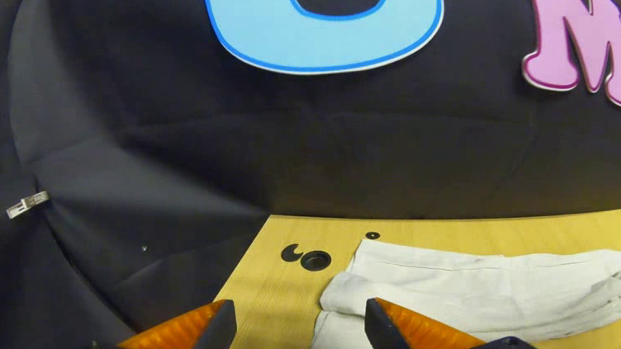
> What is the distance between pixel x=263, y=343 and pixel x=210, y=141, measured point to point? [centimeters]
approx 36.4 centimetres
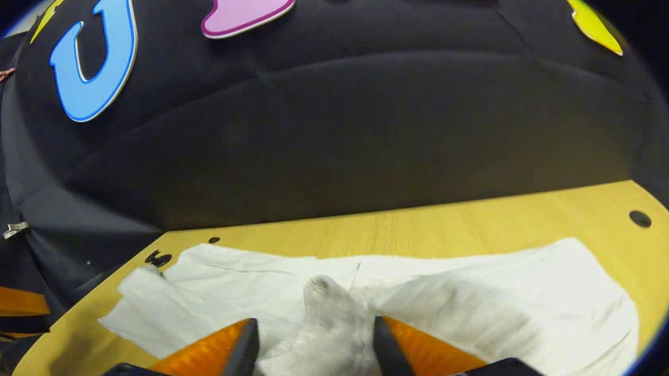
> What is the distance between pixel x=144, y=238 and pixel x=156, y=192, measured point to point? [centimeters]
approx 29.0 centimetres
